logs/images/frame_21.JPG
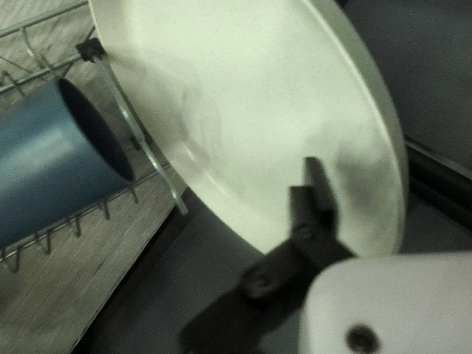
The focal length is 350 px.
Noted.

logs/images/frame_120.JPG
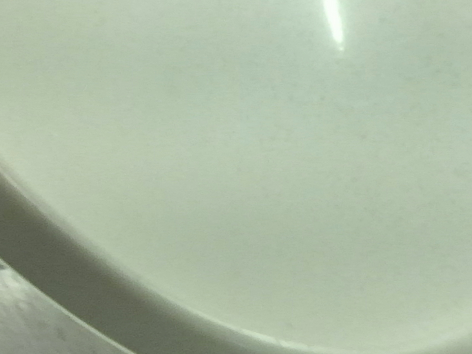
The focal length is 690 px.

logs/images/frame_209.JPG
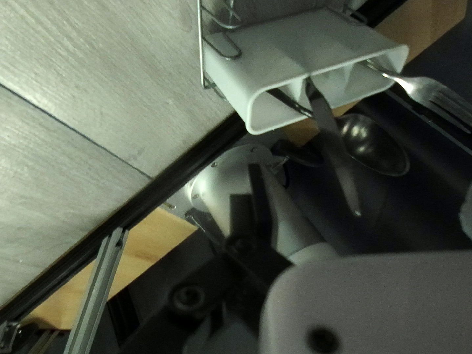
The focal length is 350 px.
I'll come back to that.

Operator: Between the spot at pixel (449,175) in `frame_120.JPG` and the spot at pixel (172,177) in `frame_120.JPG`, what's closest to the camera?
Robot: the spot at pixel (449,175) in `frame_120.JPG`
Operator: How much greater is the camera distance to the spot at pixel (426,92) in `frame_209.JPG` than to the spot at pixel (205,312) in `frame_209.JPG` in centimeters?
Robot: 21.9 cm
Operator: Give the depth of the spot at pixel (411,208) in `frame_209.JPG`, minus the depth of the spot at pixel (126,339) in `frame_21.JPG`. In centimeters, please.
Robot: 18.3 cm
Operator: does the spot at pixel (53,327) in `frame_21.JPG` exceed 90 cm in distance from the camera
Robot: no
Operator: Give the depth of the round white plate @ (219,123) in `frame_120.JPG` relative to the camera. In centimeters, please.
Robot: 20.5 cm
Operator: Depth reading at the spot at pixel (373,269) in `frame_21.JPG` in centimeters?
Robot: 7.9 cm
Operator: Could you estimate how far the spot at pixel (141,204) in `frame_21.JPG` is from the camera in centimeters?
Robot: 38.9 cm
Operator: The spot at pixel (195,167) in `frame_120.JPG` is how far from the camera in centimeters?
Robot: 21.5 cm
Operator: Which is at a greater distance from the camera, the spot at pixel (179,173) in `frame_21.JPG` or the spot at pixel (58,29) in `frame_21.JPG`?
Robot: the spot at pixel (179,173) in `frame_21.JPG`
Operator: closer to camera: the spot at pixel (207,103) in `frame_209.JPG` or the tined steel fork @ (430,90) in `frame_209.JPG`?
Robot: the tined steel fork @ (430,90) in `frame_209.JPG`
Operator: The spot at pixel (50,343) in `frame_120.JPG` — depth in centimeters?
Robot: 45.9 cm
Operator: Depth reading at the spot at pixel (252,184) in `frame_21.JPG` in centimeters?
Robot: 27.7 cm
